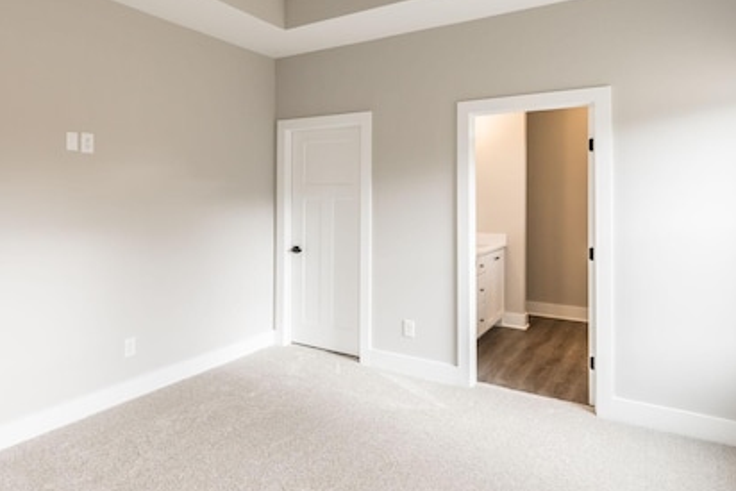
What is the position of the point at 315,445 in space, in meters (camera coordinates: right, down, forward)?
(-0.31, 1.09, 2.87)

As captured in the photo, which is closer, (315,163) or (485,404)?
(485,404)

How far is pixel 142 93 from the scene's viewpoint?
10.7 ft

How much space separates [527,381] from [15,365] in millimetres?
3364

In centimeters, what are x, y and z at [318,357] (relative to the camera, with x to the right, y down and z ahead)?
(-43, 93, 431)

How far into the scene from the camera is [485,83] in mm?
3530

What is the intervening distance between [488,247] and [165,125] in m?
3.14

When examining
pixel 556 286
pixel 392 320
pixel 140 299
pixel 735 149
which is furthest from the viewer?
pixel 556 286

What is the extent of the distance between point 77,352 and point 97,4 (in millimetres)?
2182

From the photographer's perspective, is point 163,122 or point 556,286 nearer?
point 163,122

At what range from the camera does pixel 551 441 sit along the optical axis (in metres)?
3.01

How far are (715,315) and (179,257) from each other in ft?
11.1

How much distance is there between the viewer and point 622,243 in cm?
319

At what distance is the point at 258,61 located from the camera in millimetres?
4232

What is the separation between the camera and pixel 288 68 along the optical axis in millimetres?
4356

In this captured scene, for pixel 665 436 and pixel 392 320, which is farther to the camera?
pixel 392 320

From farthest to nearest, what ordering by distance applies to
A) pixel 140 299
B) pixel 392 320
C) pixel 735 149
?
1. pixel 392 320
2. pixel 140 299
3. pixel 735 149

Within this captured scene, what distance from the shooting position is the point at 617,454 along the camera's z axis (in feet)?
9.54

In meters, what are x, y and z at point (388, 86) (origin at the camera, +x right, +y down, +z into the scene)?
(0.15, -1.26, 3.89)

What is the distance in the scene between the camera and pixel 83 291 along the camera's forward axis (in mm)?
3012

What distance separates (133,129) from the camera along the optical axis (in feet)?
10.5

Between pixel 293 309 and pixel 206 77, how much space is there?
2179 mm

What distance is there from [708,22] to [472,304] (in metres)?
2.19
